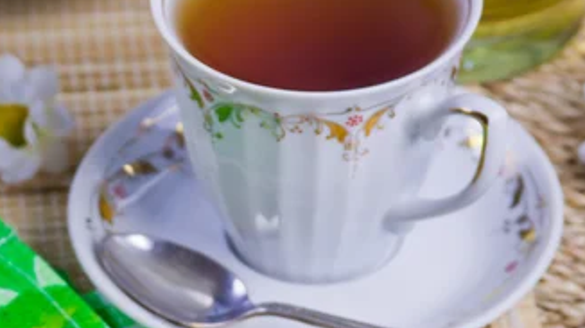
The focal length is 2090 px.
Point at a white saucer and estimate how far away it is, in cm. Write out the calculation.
Location: (395, 294)
Endpoints: (69, 223), (546, 266)
Span in the image = √((546 − 69)² + (266 − 223)²) = 479 px
Real span ≈ 14.5 cm
Distance from the camera = focal length × real span / span in the image = 2090 × 14.5 / 479 = 63.3 cm
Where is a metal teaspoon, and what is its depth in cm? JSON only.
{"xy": [230, 302], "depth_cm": 60.8}
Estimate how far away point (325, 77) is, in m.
0.61
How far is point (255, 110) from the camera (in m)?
0.58
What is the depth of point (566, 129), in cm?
69.6
